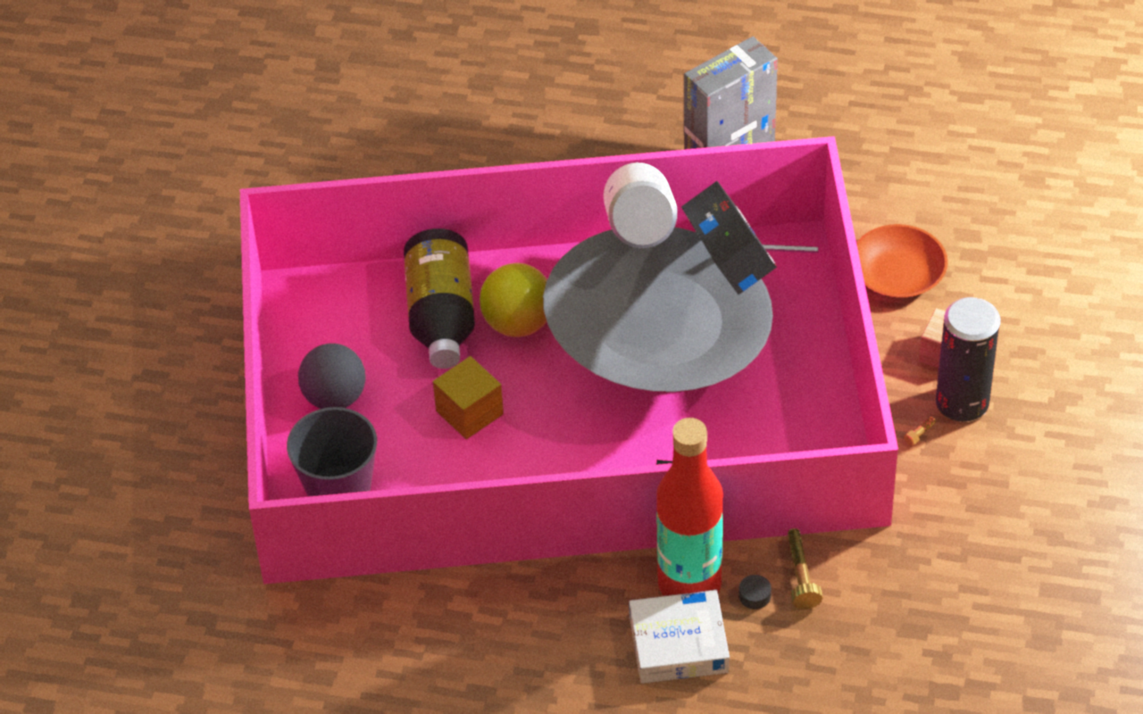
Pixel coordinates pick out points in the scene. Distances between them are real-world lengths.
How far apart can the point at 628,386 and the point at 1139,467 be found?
19.81 inches

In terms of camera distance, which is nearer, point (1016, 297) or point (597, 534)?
point (597, 534)

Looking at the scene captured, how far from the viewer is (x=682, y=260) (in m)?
2.977

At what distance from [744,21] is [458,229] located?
0.453m

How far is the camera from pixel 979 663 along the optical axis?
2745 millimetres

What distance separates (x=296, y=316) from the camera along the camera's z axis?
9.947 ft

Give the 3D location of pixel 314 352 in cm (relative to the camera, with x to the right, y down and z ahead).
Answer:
(-25.1, -0.4, 292.0)

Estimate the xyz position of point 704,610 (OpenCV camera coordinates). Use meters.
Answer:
(0.124, 0.234, 2.761)

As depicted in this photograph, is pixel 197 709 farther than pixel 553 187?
No

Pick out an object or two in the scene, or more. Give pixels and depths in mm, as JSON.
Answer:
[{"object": "bolt", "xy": [805, 588], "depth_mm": 2770}, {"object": "box", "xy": [728, 237], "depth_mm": 2838}]

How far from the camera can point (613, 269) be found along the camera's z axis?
2965 mm

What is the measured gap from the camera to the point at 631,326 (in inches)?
114.89

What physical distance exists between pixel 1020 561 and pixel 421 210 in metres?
0.701

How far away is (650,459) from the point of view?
2.902 metres

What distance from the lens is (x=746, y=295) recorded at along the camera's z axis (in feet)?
9.656

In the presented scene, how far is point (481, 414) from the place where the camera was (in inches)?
114.78

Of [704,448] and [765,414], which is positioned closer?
[704,448]

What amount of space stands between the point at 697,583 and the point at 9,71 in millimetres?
1033
